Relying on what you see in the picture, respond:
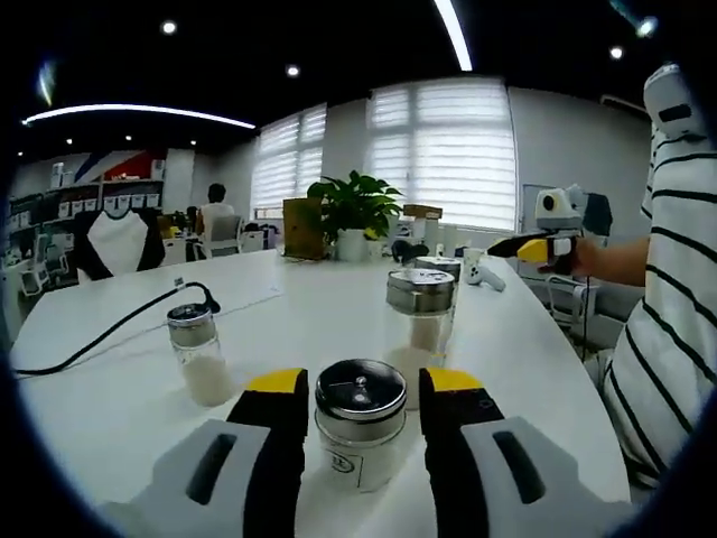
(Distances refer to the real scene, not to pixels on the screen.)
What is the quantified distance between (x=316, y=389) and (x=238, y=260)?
0.918m

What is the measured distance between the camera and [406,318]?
0.547 ft

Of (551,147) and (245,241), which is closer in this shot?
(551,147)

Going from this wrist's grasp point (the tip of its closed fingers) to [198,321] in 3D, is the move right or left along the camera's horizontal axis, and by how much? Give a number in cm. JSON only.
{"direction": "left", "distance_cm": 12.9}

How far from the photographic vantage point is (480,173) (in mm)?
2043

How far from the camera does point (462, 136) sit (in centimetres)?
204.9

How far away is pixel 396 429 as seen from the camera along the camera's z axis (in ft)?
0.311

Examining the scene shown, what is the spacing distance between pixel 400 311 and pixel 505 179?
2.393 meters

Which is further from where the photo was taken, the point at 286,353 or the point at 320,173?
the point at 320,173

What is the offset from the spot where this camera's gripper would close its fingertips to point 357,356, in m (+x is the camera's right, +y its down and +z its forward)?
(-0.008, 0.060, 0.148)

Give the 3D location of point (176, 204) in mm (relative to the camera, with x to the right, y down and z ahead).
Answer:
(-3709, -1207, 3378)

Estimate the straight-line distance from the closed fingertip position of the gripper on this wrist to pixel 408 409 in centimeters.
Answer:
10.3

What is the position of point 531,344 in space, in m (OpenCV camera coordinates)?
(0.252, 0.120, 0.281)

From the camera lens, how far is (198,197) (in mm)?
3967

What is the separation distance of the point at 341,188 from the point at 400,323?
83.8 cm

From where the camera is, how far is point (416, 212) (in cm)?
174.4

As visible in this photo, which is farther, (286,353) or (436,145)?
(436,145)

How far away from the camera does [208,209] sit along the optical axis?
2.011 m

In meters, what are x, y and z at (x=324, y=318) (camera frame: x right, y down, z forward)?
(-0.070, 0.087, 0.382)

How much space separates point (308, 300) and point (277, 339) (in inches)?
6.49

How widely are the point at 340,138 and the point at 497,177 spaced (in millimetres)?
1952

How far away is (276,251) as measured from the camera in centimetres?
113.4

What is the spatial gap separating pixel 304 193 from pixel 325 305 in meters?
3.044

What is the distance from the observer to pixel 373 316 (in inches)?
15.86

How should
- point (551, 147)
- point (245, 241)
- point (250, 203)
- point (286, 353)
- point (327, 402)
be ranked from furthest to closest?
point (250, 203)
point (245, 241)
point (551, 147)
point (286, 353)
point (327, 402)

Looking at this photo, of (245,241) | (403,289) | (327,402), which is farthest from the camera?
(245,241)

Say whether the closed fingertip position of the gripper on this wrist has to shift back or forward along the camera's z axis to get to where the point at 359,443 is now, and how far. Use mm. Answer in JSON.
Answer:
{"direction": "back", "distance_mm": 37}
